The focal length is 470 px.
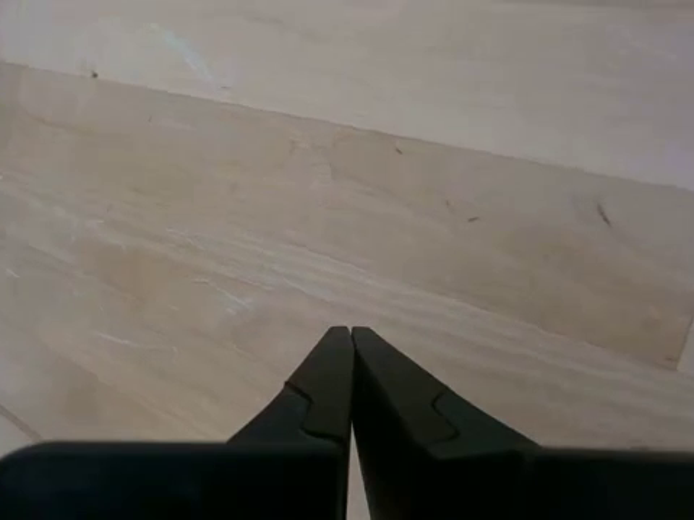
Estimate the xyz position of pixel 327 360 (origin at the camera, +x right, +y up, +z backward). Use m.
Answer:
(-0.004, -0.018, -0.083)

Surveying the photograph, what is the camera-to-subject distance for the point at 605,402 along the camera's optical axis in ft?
0.457

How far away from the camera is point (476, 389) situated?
153 mm

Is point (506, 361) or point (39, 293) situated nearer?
point (506, 361)

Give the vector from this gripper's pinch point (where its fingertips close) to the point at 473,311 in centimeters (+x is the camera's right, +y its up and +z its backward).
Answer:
(3.9, 0.3, -4.3)

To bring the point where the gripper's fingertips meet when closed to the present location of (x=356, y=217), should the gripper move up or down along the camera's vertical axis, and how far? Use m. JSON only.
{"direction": "up", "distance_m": 0.034}

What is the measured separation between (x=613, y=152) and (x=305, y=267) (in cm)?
10.4

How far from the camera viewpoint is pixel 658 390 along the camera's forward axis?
5.31 inches

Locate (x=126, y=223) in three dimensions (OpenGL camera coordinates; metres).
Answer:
(-0.104, 0.017, -0.211)

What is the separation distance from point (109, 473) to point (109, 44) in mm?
241

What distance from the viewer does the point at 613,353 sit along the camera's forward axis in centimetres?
13.9

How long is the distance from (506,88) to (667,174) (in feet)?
0.166

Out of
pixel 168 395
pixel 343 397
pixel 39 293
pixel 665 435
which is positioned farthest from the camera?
pixel 39 293

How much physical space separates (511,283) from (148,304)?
153 millimetres

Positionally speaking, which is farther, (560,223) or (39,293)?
(39,293)

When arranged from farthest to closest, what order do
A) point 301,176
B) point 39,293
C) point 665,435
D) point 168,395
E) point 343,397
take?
point 39,293 > point 168,395 > point 301,176 > point 665,435 > point 343,397

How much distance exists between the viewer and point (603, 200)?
0.140 m

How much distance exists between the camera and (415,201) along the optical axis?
0.526 ft

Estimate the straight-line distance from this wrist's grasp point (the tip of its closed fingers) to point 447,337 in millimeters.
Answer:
56

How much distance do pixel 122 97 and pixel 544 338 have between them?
206mm

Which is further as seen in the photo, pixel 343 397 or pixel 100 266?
pixel 100 266

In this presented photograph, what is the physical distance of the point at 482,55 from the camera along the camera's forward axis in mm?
153

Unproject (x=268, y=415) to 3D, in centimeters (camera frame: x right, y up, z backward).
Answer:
(-1.1, -2.1, -6.3)

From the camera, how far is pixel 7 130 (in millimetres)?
246

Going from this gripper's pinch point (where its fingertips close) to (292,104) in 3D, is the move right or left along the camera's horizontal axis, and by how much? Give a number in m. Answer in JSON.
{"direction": "left", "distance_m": 0.022}

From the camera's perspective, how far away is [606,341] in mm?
139

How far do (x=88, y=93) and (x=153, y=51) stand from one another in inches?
1.79
